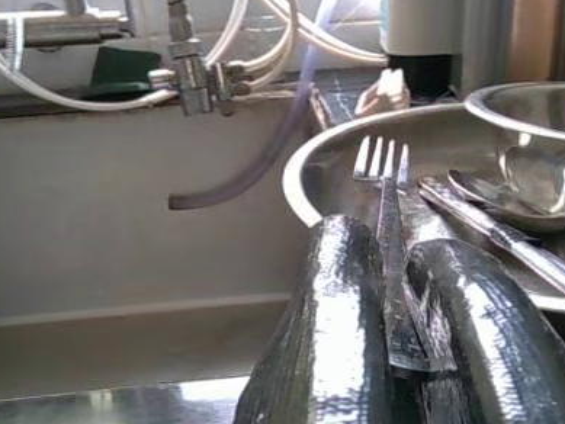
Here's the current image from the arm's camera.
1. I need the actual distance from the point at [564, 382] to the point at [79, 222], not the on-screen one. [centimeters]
58.2 cm.
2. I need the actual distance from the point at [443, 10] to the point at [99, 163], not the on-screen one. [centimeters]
34.2 cm.
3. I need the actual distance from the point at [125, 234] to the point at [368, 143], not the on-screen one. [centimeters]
39.2 cm.
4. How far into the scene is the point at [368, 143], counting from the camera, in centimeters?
26.6 cm.
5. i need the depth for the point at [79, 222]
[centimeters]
59.3 cm.
